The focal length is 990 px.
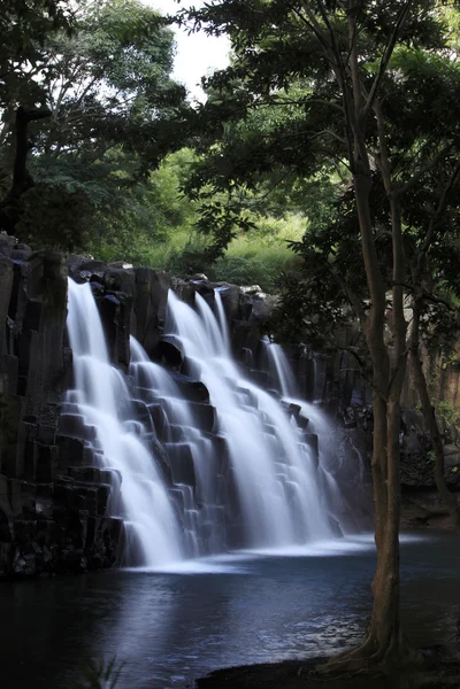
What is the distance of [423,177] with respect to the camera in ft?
51.5

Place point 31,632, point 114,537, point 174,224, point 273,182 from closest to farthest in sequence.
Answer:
point 31,632
point 273,182
point 114,537
point 174,224

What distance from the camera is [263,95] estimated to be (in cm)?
1488

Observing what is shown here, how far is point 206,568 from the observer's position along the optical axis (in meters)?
22.1

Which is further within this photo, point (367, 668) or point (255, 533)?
point (255, 533)

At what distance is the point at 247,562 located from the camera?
939 inches

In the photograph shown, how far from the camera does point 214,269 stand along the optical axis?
45750 mm

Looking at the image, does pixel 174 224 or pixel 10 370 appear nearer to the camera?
pixel 10 370

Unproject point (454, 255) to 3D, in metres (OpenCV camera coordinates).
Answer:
(3.40, -1.35, 14.90)

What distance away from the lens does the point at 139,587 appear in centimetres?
1883

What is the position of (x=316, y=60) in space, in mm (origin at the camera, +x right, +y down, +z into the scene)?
(1298, -4254, 14727)

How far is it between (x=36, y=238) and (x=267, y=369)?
28.9 metres

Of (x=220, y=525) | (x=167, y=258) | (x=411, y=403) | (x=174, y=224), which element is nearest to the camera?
(x=220, y=525)

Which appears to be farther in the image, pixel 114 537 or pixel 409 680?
pixel 114 537

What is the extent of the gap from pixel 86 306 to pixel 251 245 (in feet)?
82.7

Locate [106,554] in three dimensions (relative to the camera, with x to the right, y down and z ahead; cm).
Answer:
(-268, 455, 2134)

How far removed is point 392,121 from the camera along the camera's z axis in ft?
47.9

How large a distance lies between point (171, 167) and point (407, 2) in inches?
1949

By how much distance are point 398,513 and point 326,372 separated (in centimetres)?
2577

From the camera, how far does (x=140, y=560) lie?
22.2 m

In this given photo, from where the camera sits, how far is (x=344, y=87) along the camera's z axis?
11.8m

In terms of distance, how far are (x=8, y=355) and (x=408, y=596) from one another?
999 centimetres

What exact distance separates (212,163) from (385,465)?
5.64 metres
